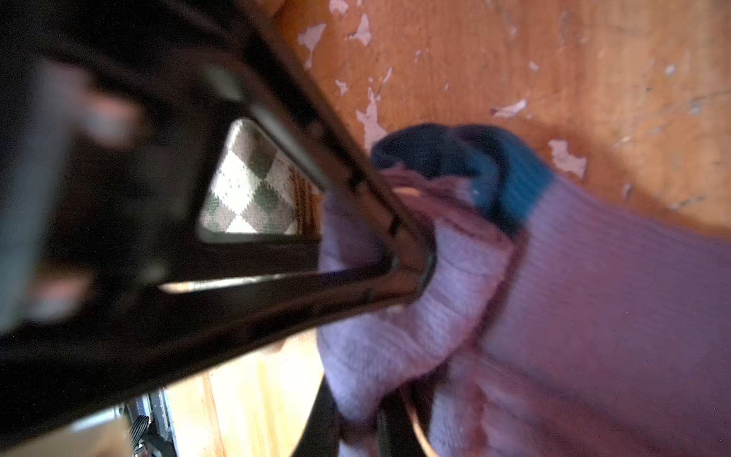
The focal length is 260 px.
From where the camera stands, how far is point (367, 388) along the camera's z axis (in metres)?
0.068

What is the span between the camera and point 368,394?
6.8 centimetres

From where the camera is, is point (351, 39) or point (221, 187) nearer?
point (351, 39)

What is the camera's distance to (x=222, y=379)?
0.173 m

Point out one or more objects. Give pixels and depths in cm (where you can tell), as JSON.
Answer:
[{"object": "argyle sock", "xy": [253, 190], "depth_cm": 12.0}, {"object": "purple sock", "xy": [594, 296]}]

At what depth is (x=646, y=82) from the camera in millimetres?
62

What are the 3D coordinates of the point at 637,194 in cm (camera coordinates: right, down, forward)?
(7.2, -0.7, 6.6)

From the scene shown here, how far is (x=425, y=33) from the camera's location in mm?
84

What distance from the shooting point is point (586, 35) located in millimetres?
66

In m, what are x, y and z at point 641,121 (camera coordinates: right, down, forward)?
(0.071, -0.023, 0.064)

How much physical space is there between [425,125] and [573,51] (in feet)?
0.135

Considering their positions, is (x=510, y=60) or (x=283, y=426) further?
(x=283, y=426)

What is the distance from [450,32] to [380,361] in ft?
0.312

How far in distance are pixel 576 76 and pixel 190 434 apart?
0.309 metres

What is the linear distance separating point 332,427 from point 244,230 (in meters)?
0.093

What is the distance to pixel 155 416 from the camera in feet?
0.783

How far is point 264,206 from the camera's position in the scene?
11.9 cm

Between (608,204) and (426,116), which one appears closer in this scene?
(608,204)
